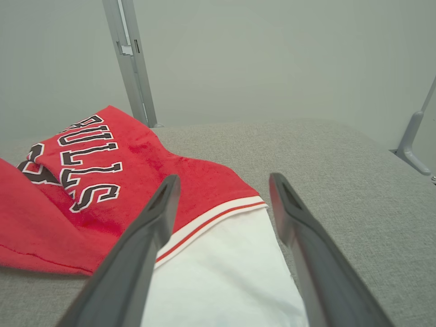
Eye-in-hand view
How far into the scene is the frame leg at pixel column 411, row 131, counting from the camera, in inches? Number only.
33.4
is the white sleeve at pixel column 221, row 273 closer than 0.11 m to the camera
No
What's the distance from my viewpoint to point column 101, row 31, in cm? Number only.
59.8
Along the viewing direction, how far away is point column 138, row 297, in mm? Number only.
63
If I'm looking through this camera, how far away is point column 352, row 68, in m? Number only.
0.715
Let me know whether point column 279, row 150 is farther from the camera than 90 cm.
No
